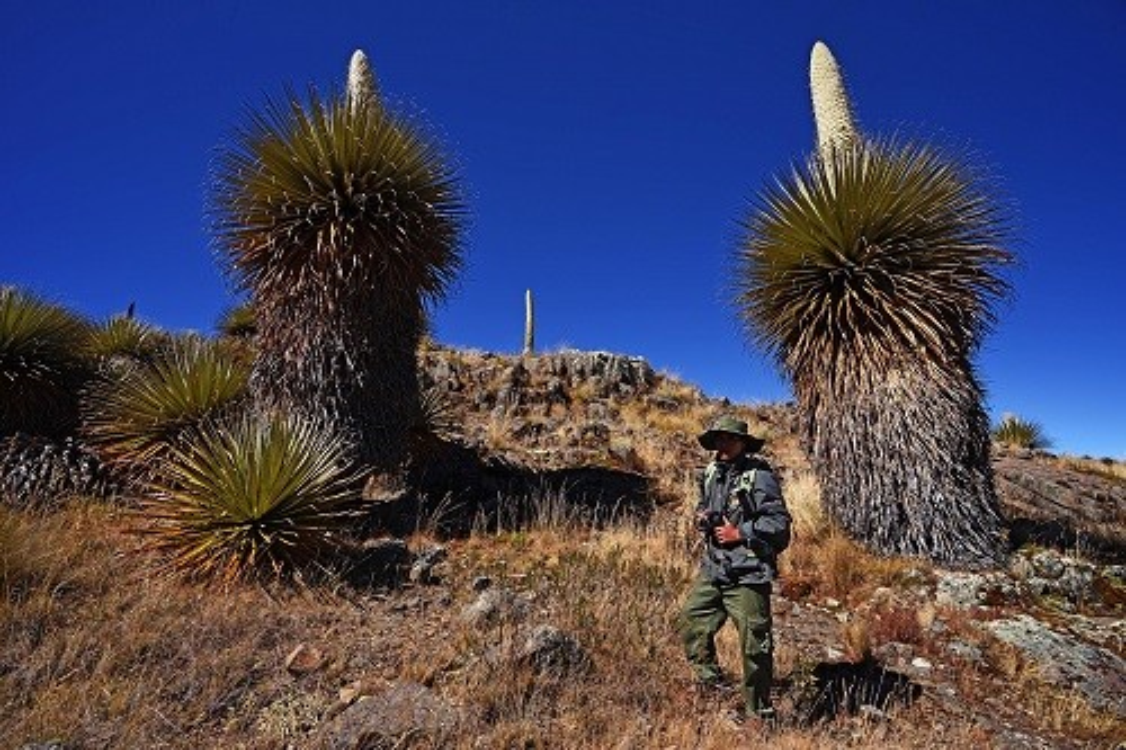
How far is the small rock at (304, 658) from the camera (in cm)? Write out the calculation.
Edges: (284, 660), (325, 660)
True size: about 26.8 cm
Size in the image = 325 - 284 = 41 px
Focal length: about 800 px
Distance from the camera = focal length * true size / size in the image = 800 * 26.8 / 41 = 522.9 cm
